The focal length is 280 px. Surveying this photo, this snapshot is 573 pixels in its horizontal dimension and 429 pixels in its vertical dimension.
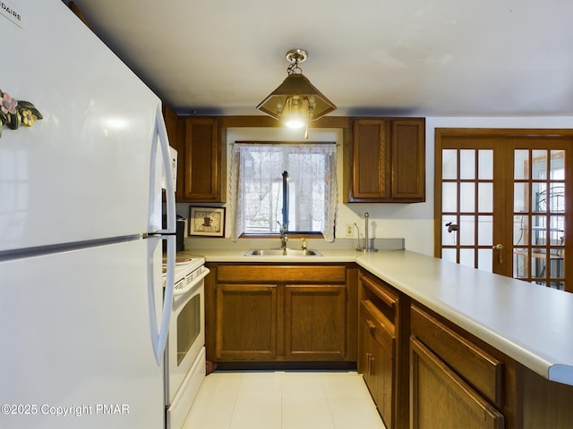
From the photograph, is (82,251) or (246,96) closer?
(82,251)

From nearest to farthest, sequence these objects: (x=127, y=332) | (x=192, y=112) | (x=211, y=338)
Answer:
1. (x=127, y=332)
2. (x=211, y=338)
3. (x=192, y=112)

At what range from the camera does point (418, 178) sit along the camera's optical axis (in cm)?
256

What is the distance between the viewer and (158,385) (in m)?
1.16

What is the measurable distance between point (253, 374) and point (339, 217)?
157 centimetres

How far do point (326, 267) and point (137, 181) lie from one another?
166 cm

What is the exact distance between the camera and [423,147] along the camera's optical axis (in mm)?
2559

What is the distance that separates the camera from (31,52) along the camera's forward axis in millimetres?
554

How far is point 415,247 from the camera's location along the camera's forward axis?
286 centimetres

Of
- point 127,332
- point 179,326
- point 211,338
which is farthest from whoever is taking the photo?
point 211,338

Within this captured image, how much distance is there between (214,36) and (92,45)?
101 centimetres

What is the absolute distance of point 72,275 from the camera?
2.15 feet

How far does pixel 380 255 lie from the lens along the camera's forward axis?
93.9 inches

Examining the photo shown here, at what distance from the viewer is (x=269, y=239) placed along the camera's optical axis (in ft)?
9.04

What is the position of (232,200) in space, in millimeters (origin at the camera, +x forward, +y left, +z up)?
(2768, 526, 135)

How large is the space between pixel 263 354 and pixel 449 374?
155 centimetres

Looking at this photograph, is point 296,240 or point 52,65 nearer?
point 52,65

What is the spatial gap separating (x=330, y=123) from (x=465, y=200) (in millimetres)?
1543

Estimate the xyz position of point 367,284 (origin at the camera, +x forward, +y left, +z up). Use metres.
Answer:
(2.03, -0.58, -0.50)

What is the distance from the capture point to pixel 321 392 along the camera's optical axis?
2.02 meters

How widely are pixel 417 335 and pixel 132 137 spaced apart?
1401 mm

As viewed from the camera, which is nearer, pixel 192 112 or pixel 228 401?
pixel 228 401

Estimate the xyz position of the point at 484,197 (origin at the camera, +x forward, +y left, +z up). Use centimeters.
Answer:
(281, -196, 16)
